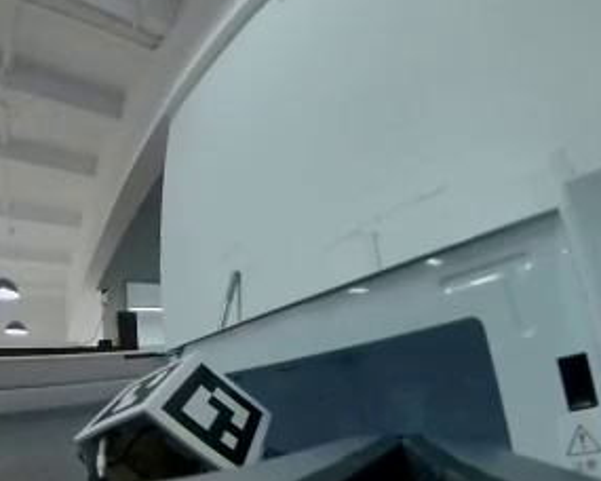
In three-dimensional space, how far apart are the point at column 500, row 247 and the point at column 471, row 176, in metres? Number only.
0.423
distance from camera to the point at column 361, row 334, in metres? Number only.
0.158
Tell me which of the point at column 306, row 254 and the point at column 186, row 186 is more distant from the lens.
point at column 186, row 186
